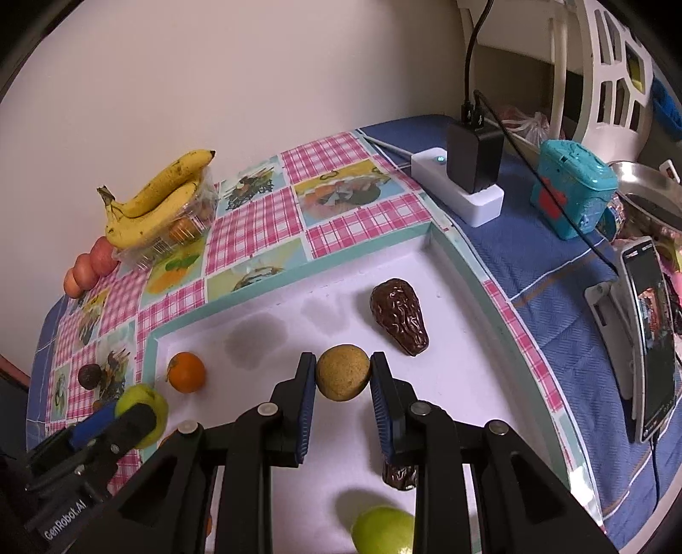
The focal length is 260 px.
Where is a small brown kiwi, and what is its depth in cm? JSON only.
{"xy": [342, 372], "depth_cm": 11.0}
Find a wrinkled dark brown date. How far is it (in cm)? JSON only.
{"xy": [394, 302], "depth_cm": 17.2}
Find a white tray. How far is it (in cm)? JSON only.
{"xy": [249, 347], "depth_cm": 21.3}
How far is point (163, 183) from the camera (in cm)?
29.0
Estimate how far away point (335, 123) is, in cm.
40.0
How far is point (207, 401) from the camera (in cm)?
19.2
